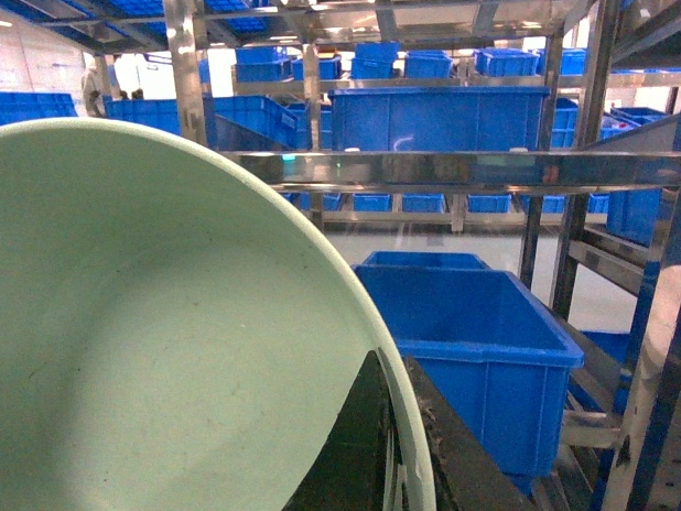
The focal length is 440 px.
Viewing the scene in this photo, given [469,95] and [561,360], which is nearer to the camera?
[561,360]

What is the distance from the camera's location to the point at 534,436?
52.8cm

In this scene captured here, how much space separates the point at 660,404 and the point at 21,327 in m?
0.807

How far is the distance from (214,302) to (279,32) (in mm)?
1282

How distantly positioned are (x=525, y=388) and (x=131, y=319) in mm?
502

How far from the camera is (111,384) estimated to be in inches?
4.67

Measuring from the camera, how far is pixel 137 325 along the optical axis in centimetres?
11.8

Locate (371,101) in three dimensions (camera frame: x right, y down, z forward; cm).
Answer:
(7.1, -34.7, 99.9)

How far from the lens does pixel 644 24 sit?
0.940 meters

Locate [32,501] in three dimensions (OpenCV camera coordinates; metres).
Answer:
(-0.078, 0.062, 0.111)

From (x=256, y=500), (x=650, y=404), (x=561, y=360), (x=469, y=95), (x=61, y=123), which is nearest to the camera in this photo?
(x=61, y=123)

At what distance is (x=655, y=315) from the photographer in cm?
60.6

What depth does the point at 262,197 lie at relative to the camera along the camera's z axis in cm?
7.3

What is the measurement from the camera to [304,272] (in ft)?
0.317

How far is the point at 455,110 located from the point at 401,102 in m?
0.120

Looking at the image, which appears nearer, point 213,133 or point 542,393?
point 542,393

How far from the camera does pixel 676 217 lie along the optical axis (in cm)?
57.1

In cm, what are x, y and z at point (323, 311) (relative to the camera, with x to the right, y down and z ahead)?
(-0.4, 1.2, 9.7)

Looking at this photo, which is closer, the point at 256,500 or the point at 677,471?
the point at 256,500

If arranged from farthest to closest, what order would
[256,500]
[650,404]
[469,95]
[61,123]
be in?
[469,95] > [650,404] > [256,500] > [61,123]

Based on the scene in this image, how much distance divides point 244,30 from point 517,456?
1199 mm

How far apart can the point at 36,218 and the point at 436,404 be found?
0.308 feet

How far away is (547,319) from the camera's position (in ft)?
2.102
